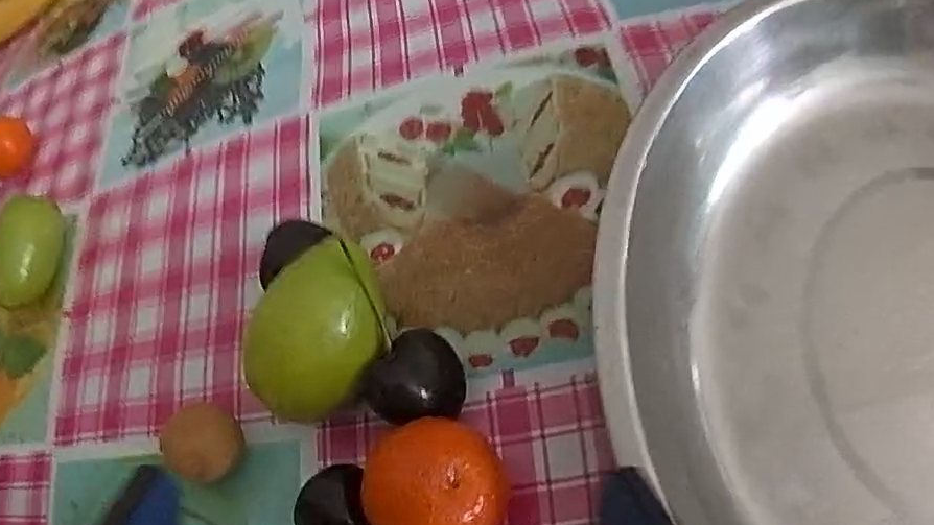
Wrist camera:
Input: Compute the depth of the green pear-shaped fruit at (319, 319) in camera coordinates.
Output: 17.0 centimeters
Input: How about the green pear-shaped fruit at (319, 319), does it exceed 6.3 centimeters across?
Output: no
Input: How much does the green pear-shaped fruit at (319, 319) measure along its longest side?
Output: 5.0 centimeters
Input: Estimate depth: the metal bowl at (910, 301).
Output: 14.0 centimeters
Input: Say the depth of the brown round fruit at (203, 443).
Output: 18.7 centimeters
